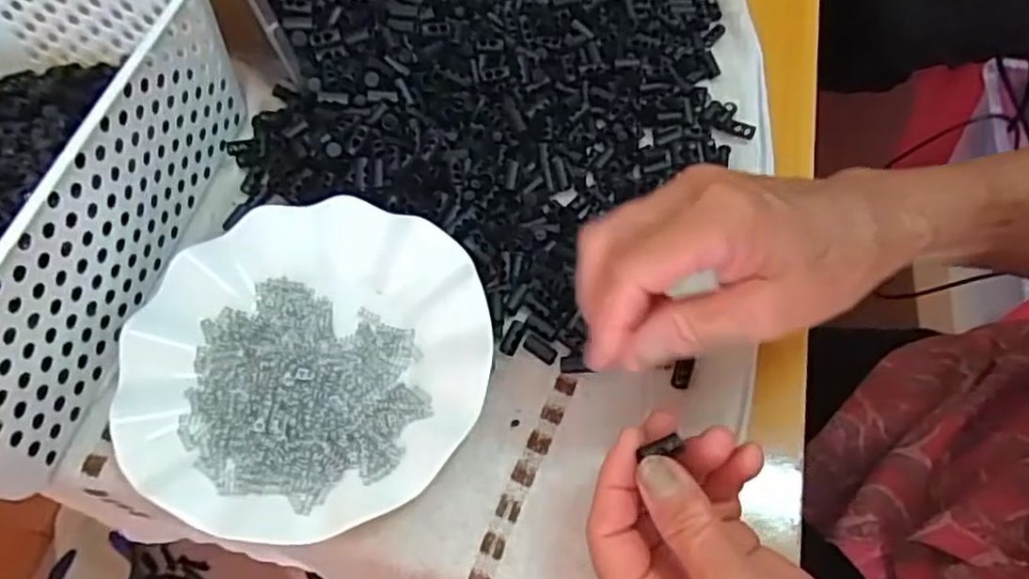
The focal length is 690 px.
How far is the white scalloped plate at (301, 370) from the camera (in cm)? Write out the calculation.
Edges: (119, 368), (492, 368)
Physical size ≈ 19.3 cm
Size in the image = 492 - 119 = 373 px
Distance from the camera = focal length × physical size / size in the image = 690 × 19.3 / 373 = 35.7 cm
